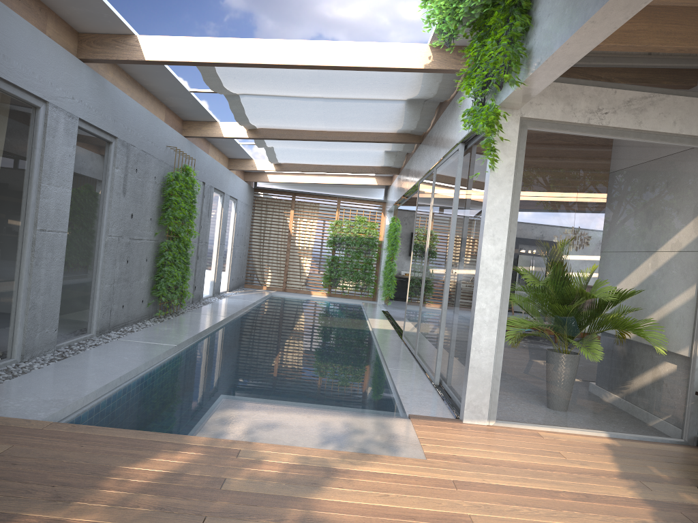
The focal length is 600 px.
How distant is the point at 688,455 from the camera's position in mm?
4899

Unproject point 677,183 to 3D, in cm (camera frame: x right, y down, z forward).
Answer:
(284, -67, 522)

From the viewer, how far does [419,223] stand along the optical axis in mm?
9766

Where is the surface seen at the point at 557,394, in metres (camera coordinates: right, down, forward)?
(1.81, 1.15, 5.23)

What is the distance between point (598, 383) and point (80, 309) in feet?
18.5

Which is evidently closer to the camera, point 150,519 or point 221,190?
point 150,519

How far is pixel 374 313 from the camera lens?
14.6 metres

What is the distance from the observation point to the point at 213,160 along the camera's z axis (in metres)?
12.7

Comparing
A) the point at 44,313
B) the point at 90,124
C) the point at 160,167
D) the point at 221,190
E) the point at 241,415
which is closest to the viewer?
the point at 241,415

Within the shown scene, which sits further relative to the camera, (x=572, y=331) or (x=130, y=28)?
(x=130, y=28)

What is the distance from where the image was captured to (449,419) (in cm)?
525

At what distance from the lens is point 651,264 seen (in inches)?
206

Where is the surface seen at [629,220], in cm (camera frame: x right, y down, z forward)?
(242, -35, 522)

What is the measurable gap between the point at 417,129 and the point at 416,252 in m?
2.04

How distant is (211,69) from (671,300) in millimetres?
5461

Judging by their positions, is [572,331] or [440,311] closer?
[572,331]

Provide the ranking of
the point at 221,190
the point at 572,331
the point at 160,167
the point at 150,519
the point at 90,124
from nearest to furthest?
the point at 150,519
the point at 572,331
the point at 90,124
the point at 160,167
the point at 221,190

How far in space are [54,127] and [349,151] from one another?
7.95 metres

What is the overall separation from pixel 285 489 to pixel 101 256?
200 inches

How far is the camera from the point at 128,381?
226 inches

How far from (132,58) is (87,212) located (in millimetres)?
1839

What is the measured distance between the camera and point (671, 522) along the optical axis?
136 inches

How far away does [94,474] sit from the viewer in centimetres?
328
